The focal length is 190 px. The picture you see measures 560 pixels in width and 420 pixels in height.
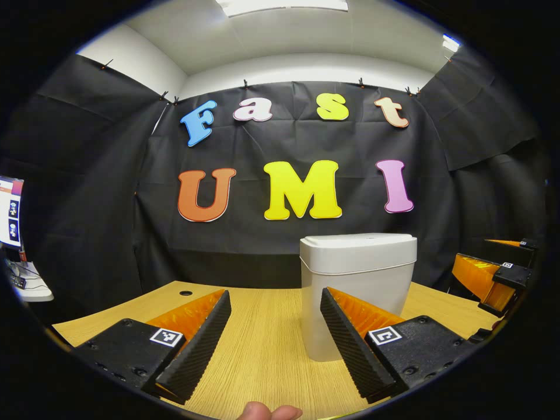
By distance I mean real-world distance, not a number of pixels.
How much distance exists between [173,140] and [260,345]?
1108 millimetres

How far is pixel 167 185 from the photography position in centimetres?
80.5

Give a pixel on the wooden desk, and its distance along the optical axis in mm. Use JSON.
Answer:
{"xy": [263, 344], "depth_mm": 310}

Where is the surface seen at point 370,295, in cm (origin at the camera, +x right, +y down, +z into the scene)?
(13.3, 14.2, 22.4)

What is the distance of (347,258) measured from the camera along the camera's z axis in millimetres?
227

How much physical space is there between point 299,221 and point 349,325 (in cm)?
69.2

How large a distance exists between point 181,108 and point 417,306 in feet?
5.192

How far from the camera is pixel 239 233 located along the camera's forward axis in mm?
768

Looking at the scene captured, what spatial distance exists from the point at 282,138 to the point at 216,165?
355 millimetres

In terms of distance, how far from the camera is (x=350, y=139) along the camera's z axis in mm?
841

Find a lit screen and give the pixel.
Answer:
[7, 211]

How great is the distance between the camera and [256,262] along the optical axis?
74.3 cm

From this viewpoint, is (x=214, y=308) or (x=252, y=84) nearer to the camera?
(x=214, y=308)

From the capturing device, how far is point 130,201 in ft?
2.351

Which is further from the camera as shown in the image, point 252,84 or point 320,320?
point 252,84

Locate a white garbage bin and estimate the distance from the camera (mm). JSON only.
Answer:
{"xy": [356, 291], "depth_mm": 224}

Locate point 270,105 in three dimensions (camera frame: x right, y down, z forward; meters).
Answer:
(-0.052, -0.660, 0.889)

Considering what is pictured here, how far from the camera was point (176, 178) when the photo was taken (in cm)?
82.6

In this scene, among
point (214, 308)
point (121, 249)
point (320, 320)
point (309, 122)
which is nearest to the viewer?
point (214, 308)

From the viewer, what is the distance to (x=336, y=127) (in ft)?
2.791
